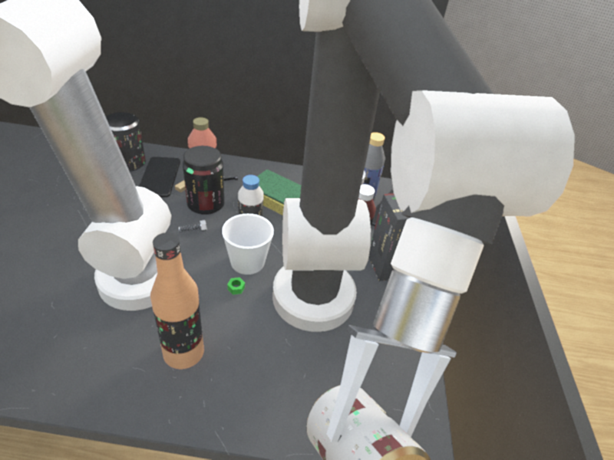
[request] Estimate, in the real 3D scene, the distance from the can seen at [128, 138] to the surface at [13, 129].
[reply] 358 mm
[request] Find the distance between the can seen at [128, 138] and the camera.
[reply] 939 mm
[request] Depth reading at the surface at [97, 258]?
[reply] 659 mm
